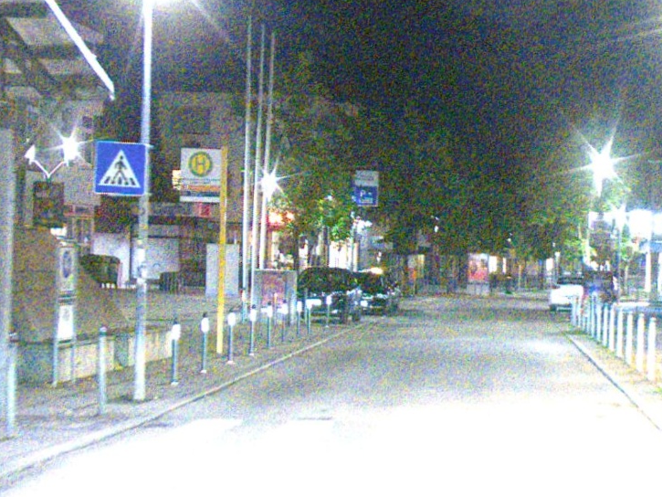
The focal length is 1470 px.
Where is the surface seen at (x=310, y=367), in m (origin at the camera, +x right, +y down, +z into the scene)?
(-0.33, 1.91, 25.05)

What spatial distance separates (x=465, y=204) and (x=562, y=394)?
59.0 m

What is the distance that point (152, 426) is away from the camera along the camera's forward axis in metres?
16.1

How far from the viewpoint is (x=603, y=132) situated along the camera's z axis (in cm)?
7700

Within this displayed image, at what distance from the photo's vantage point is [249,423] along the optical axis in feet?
54.2

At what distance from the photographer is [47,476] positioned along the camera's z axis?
1188 centimetres

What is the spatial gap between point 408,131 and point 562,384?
58.0 metres

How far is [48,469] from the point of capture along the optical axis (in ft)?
40.8

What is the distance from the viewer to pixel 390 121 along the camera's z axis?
259 ft

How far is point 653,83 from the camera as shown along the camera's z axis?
7324cm

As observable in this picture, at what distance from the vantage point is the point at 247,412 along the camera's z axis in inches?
691

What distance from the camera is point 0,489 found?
11.2 metres

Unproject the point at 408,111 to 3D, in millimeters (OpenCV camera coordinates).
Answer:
(4182, -7048, 80142)

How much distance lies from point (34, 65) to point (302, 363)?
33.7 ft

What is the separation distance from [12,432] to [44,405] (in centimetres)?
321

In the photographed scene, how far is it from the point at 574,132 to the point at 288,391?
2293 inches

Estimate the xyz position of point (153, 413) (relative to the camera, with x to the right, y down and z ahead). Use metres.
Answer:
(-1.95, 1.76, 16.91)
